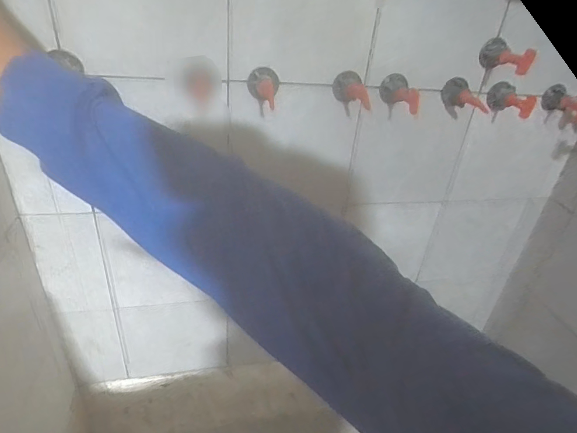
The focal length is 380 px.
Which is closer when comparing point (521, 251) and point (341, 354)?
point (341, 354)

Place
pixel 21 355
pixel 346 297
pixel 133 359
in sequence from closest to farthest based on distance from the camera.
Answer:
pixel 346 297
pixel 21 355
pixel 133 359

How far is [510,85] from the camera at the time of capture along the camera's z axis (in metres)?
0.450

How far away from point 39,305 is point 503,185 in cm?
62.3

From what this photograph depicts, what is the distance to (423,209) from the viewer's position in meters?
0.545

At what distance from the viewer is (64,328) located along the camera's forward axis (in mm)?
501

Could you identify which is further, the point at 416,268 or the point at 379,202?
the point at 416,268

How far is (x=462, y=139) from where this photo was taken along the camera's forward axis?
482 mm

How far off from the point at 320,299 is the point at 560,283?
50.1 centimetres

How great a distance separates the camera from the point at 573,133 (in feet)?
1.557

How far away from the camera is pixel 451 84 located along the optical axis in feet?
1.460

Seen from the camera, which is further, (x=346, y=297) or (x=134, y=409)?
(x=134, y=409)

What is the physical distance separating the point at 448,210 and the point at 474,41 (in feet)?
0.759

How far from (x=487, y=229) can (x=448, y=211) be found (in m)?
0.080

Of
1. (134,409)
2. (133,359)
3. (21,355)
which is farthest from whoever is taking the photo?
(134,409)

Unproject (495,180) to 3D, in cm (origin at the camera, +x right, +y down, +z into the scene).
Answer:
(29.5, -5.1, 54.1)

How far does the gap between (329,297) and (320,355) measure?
0.038 metres

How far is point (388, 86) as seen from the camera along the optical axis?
0.415 m

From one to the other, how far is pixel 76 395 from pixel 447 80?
26.18 inches

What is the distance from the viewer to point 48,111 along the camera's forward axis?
8.14 inches

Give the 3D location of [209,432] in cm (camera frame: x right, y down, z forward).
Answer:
(-14.1, 38.8, 68.2)

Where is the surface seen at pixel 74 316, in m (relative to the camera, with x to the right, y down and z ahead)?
(-0.280, 0.131, 0.496)

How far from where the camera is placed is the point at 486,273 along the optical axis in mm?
636
